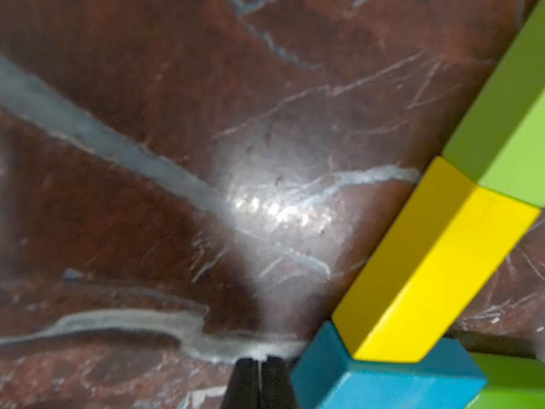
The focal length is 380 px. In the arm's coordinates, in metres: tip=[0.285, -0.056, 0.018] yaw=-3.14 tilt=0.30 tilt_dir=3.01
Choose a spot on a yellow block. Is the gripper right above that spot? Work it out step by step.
Yellow block: pixel (449, 240)
Going straight down, the gripper lands at: (252, 348)
Gap right in the picture ≈ 0.040 m
Gap up in the picture ≈ 0.036 m
Picture right, in the arm's axes = (cos(yaw), sin(yaw)) = (cos(-3.14), sin(-3.14)) = (-1.000, -0.002)
Picture up, in the arm's axes = (-sin(yaw), cos(yaw)) = (0.002, -1.000)
Move = gap right × picture right + gap up × picture up = 0.040 × (-1.000, -0.002) + 0.036 × (0.002, -1.000) = (-0.040, -0.036) m
New position = tip + move = (0.285, -0.056) + (-0.040, -0.036) = (0.245, -0.092) m
Distance to move = √((-0.040)² + (-0.036)²) = 0.054 m
Lined up (within 0.02 m)? 0.054 ≥ 0.02, so no
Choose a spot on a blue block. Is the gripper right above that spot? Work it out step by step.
Blue block: pixel (362, 400)
Going straight down, the gripper lands at: (252, 348)
Gap right in the picture ≈ 0.026 m
Gap up in the picture ≈ -0.011 m
Picture right, in the arm's axes = (cos(yaw), sin(yaw)) = (cos(-3.14), sin(-3.14)) = (-1.000, -0.002)
Picture up, in the arm's axes = (-sin(yaw), cos(yaw)) = (0.002, -1.000)
Move = gap right × picture right + gap up × picture up = 0.026 × (-1.000, -0.002) + (-0.011) × (0.002, -1.000) = (-0.026, 0.011) m
New position = tip + move = (0.285, -0.056) + (-0.026, 0.011) = (0.259, -0.045) m
Distance to move = √((-0.026)² + 0.011²) = 0.028 m
Lined up (within 0.02 m)? 0.028 ≥ 0.02, so no
